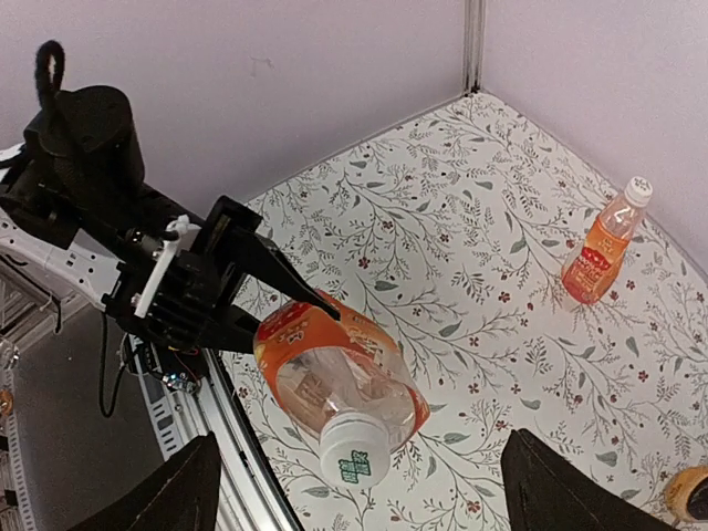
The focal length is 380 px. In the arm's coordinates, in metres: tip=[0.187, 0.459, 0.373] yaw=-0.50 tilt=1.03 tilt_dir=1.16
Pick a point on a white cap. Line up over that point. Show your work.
White cap: pixel (355, 456)
Where the gripper would land: (378, 464)
Error right in the picture ≈ -0.008 m
Error up in the picture ≈ 0.004 m
Picture right, in the arm's axes = (cos(yaw), sin(yaw)) = (cos(-0.50), sin(-0.50)) = (0.878, -0.479)
Picture up, in the arm's axes = (-sin(yaw), cos(yaw)) = (0.479, 0.878)
Move = error right × picture right + error up × picture up = -0.008 × (0.878, -0.479) + 0.004 × (0.479, 0.878) = (-0.005, 0.007) m
New position = tip + move = (0.187, 0.459) + (-0.005, 0.007) = (0.182, 0.466) m
Distance to move = √((-0.005)² + 0.007²) = 0.009 m
Lined up before moving (within 0.02 m)? 0.009 < 0.02, so yes
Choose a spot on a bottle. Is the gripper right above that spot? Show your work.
Bottle: pixel (591, 268)
Where the gripper would land: (378, 464)
Error right in the picture ≈ 0.245 m
Error up in the picture ≈ 0.198 m
Picture right, in the arm's axes = (cos(yaw), sin(yaw)) = (cos(-0.50), sin(-0.50)) = (0.878, -0.479)
Picture up, in the arm's axes = (-sin(yaw), cos(yaw)) = (0.479, 0.878)
Move = error right × picture right + error up × picture up = 0.245 × (0.878, -0.479) + 0.198 × (0.479, 0.878) = (0.310, 0.056) m
New position = tip + move = (0.187, 0.459) + (0.310, 0.056) = (0.497, 0.515) m
Distance to move = √(0.310² + 0.056²) = 0.315 m
Lined up (within 0.02 m)? 0.315 ≥ 0.02, so no
